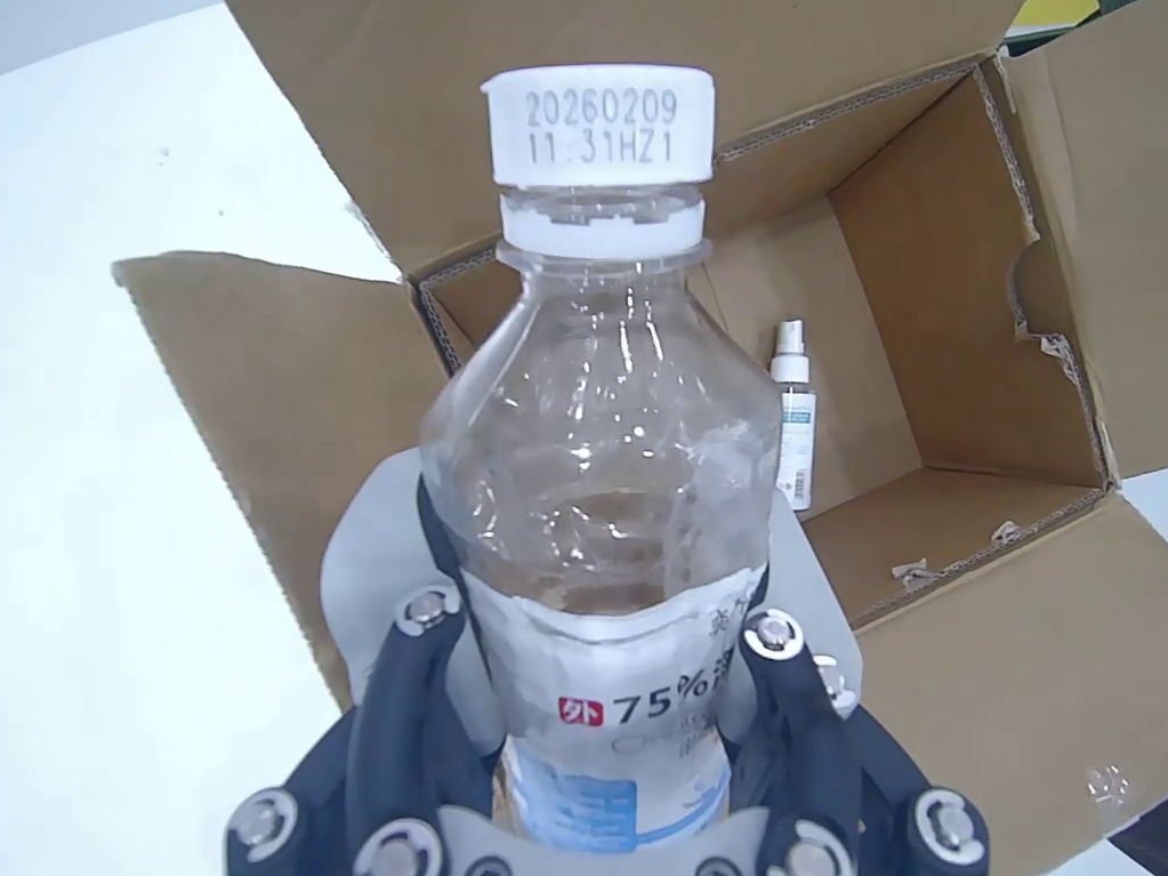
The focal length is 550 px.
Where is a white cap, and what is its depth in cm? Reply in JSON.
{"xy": [596, 123], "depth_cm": 6.9}
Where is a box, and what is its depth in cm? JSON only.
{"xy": [1032, 274], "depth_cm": 26.9}
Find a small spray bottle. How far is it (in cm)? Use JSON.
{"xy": [789, 367], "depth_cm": 38.1}
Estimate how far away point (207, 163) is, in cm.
35.4
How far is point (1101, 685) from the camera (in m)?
0.239
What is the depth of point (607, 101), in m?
0.068
